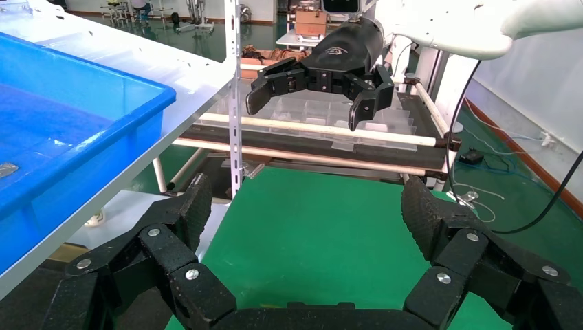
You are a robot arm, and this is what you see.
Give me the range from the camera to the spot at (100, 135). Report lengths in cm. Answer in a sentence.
It's about 25.9 cm away.

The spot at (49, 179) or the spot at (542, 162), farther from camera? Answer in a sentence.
The spot at (542, 162) sits farther back.

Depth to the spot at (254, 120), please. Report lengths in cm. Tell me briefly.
Estimated at 98.3 cm.

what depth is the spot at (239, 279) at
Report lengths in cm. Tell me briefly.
Close to 53.4 cm.

